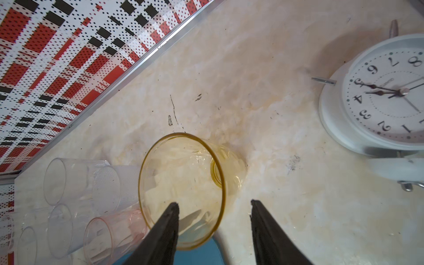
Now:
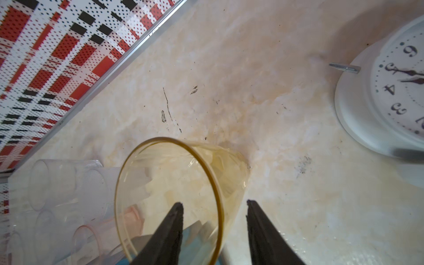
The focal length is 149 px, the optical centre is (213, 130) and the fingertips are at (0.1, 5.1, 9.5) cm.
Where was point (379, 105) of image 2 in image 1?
[350, 111]
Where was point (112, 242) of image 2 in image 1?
[122, 233]
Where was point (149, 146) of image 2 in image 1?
[167, 141]
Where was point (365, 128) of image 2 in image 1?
[342, 130]
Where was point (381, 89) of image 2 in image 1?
[351, 99]
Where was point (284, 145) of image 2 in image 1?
[277, 146]
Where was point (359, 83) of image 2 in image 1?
[335, 93]
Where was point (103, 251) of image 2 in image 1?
[114, 241]
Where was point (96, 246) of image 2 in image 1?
[108, 236]
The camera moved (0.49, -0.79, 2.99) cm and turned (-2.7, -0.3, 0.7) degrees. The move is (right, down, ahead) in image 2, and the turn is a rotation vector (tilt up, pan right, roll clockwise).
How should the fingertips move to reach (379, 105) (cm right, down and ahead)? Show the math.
In image 1: (350, 111)
Lens distortion: small
Without the rotation = (350, 111) rotated by (2.7, 0.3, -0.7) degrees = (352, 102)
Shift in x = 352 - 379 = -27 px
Pixels from centre = 352 - 213 = 139 px
Depth = (focal length * move right - pixels from centre * move ahead) / shift = (149 * 0.49 - 139 * 2.99) / (-27) = (73.01 - 415.61) / (-27) = -342.6 / (-27) = 12.7 cm
Right of the camera ~ 14.3 cm
Down from the camera ~ -2.0 cm
From the fingertips = (right, down, depth) - fingertips = (14.3, -2.0, 12.7) - (0.1, 5.1, 9.5) = (14.2, -7.1, 3.2) cm
Is that point where the fingertips would close? no
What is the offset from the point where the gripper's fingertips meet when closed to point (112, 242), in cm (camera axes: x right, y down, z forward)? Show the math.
In image 1: (122, 233)
Lens distortion: small
Without the rotation = (122, 233) rotated by (2.7, 0.3, -0.7) degrees = (127, 224)
Shift in y = 224 - 242 = -18 px
Pixels from centre = 224 - 130 = 94 px
Depth = (focal length * move down - pixels from centre * move ahead) / shift = (149 * (-0.79) - 94 * 2.99) / (-18) = (-117.71 - 281.06) / (-18) = -398.77 / (-18) = 22.2 cm
Right of the camera ~ -15.2 cm
Down from the camera ~ 15.7 cm
From the fingertips = (right, down, depth) - fingertips = (-15.2, 15.7, 22.2) - (0.1, 5.1, 9.5) = (-15.3, 10.6, 12.7) cm
Is that point where the fingertips would close? no
